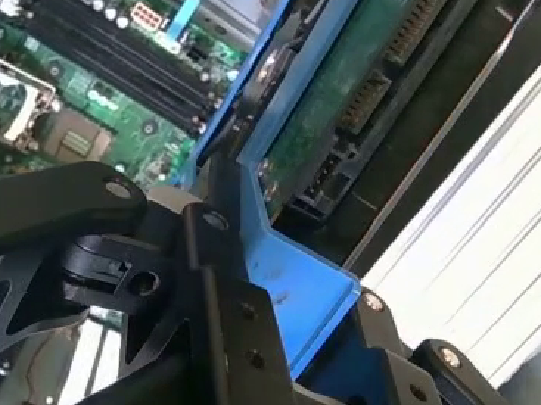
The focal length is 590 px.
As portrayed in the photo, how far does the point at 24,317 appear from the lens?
9.5 centimetres

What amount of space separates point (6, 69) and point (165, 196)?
0.320m

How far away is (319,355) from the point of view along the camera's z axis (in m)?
0.123

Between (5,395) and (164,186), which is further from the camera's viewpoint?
(5,395)

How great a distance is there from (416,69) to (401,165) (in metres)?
0.023

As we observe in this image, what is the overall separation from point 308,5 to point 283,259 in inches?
4.22

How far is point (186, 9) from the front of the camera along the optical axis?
377 millimetres

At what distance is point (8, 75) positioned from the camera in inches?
15.14

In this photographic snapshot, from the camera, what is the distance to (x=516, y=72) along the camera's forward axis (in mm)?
273

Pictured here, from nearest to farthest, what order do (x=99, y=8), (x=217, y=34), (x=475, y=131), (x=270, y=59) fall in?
(x=270, y=59)
(x=475, y=131)
(x=99, y=8)
(x=217, y=34)

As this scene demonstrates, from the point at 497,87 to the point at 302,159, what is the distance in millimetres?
165

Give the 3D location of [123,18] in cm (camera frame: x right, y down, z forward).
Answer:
(-9.6, -12.0, 38.1)

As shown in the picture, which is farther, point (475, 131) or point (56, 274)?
point (475, 131)

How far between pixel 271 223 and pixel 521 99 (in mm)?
367

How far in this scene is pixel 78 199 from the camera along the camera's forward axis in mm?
96

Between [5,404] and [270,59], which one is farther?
[5,404]

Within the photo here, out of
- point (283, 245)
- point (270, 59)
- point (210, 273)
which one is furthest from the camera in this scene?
point (270, 59)

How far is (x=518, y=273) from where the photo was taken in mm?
522

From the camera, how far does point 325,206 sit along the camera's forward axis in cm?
14.7

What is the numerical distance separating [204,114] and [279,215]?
0.275 metres

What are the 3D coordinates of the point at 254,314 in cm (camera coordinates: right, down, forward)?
(-0.3, 1.7, 9.0)

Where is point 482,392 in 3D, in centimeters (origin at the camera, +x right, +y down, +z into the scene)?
(3.9, 3.5, 10.8)

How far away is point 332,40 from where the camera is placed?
155 mm
